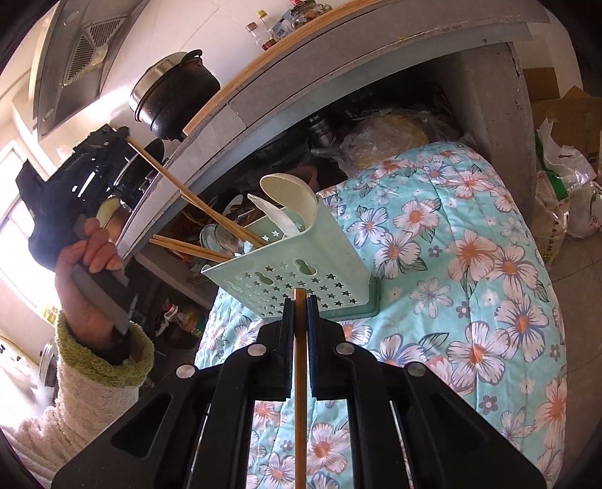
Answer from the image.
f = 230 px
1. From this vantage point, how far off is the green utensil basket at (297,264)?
22.6 cm
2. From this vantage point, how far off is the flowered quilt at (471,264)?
19.9 cm
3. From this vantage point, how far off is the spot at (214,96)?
32.0 cm
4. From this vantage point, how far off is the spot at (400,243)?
29.0 cm
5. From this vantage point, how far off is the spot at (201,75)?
50.2 cm
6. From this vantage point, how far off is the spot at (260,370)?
7.4 cm
